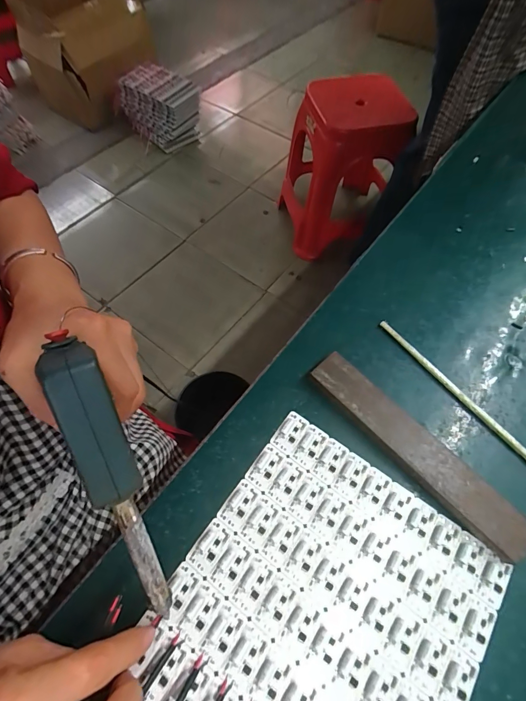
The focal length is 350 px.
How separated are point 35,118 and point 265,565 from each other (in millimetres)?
2001

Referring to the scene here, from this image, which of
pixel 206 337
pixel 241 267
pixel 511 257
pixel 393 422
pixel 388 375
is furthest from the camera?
pixel 241 267

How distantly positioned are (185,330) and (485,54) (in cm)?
93.8

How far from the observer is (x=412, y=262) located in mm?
390

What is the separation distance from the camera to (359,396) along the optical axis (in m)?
0.298

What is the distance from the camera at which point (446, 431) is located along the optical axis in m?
0.304

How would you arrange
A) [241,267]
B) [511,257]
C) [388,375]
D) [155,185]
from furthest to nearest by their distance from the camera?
[155,185], [241,267], [511,257], [388,375]

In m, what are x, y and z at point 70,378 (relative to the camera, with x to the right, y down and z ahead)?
(-0.095, 0.014, 0.173)

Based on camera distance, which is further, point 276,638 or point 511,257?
point 511,257

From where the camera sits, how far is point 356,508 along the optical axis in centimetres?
27.2

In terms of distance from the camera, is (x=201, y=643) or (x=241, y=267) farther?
(x=241, y=267)

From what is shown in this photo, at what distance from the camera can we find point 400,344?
33.8 cm

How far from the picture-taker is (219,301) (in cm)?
120.1

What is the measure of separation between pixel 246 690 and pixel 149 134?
1.697m

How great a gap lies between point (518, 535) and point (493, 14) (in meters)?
0.703

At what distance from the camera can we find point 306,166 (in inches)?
48.22

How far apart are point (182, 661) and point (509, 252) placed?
492mm

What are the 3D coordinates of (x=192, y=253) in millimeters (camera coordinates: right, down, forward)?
(-254, -352, 1265)

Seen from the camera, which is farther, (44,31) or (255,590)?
(44,31)

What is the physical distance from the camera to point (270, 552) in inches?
10.12

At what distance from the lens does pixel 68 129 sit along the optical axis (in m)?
1.511

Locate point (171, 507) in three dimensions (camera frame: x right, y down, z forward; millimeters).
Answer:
(-71, 122, 271)

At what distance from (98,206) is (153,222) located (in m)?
0.238
